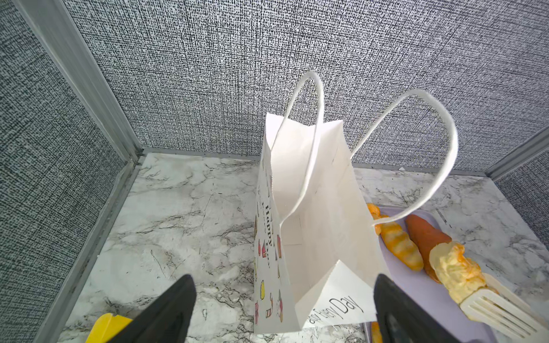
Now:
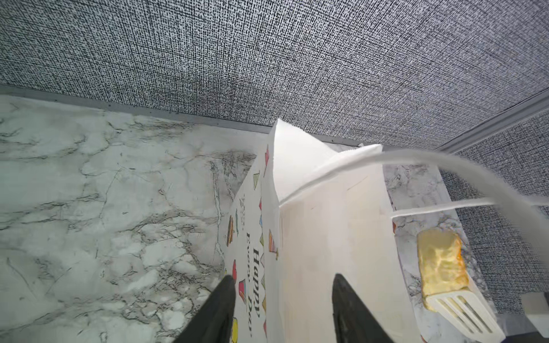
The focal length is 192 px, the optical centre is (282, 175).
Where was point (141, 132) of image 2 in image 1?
[225, 169]
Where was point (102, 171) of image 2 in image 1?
[202, 195]
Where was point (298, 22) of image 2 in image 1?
[332, 80]
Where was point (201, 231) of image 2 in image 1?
hidden
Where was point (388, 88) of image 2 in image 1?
[417, 115]
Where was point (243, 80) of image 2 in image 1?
hidden
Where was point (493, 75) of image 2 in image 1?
[524, 88]
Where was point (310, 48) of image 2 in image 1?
[343, 95]
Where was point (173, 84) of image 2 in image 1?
[246, 134]
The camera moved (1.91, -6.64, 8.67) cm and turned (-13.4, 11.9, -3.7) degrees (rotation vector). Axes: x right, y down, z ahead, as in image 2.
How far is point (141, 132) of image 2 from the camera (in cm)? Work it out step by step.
Same point in image 1: (225, 169)
Lens distortion: small
Without the rotation = (225, 169) rotated by (13.4, -11.9, 3.7) degrees = (177, 114)
Disparity in x = 177 - 141 = 36 px
Pixels from centre = 177 - 282 = -105 px
Depth = (focal length * move right - pixels from centre * move ahead) / disparity = (192 * 1.91 - (-105) * 8.67) / 36 = (366.72 - (-910.35)) / 36 = 1277.07 / 36 = 35.5 cm
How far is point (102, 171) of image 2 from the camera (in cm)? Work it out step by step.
Same point in image 1: (202, 195)
Lens distortion: small
Without the rotation = (202, 195) rotated by (13.4, -11.9, 3.7) degrees = (149, 142)
Disparity in x = 149 - 102 = 47 px
Pixels from centre = 149 - 282 = -133 px
Depth = (focal length * move right - pixels from centre * move ahead) / disparity = (192 * 1.91 - (-133) * 8.67) / 47 = (366.72 - (-1153.11)) / 47 = 1519.83 / 47 = 32.3 cm
